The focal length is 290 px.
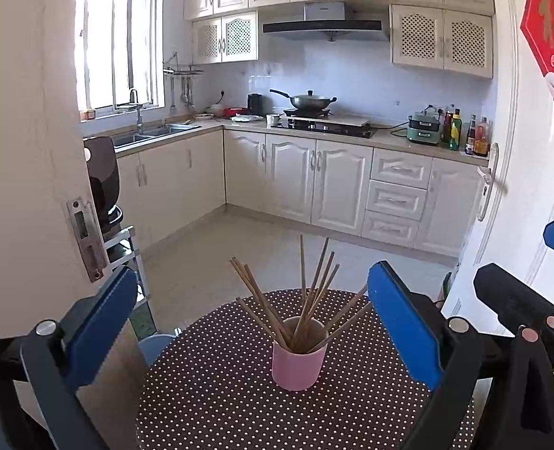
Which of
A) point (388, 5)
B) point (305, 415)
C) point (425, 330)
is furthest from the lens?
point (388, 5)

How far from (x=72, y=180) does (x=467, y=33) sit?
2137 mm

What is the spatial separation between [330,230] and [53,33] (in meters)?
2.048

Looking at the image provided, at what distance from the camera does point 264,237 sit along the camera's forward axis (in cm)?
213.6

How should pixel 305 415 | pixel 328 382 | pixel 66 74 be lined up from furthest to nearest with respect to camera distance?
pixel 328 382
pixel 305 415
pixel 66 74

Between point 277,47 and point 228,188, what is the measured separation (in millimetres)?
1301

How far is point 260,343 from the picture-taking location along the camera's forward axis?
507 millimetres

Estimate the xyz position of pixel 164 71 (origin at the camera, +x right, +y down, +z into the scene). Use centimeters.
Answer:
(-96.0, -130.3, 212.9)

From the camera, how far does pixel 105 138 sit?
0.740 metres

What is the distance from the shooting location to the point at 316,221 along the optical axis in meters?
2.161

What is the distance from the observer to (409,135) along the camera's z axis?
171.9cm

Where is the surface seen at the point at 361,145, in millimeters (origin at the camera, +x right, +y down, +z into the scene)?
(544, -485, 1751)

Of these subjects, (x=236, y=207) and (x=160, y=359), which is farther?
(x=236, y=207)

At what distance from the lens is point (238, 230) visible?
7.219ft

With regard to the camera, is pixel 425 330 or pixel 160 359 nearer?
pixel 425 330

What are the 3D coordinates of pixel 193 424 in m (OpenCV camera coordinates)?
(-0.113, 0.302, 0.348)

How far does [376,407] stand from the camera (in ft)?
1.241

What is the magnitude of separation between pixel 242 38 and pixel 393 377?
2.453 metres

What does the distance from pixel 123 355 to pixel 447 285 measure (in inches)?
57.52

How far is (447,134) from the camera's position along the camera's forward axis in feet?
5.474

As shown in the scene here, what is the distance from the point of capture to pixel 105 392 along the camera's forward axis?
43.3 centimetres

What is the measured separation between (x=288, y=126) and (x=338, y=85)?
1.782 ft

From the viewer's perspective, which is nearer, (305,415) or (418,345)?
(418,345)
